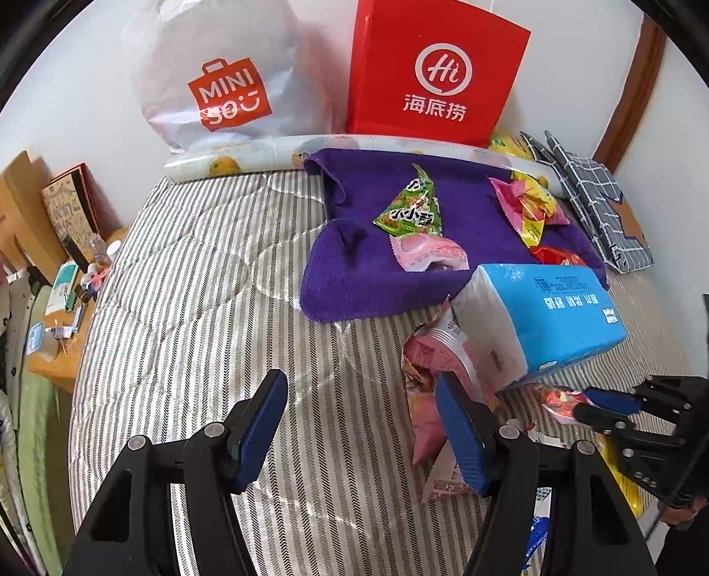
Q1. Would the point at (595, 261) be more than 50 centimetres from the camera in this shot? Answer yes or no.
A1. No

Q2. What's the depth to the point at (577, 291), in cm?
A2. About 17.9 centimetres

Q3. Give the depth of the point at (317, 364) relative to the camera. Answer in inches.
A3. About 7.4 inches

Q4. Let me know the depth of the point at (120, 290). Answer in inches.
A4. About 8.1 inches

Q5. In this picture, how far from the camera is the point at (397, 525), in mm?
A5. About 124 millimetres

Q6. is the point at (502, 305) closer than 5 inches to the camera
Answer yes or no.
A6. No

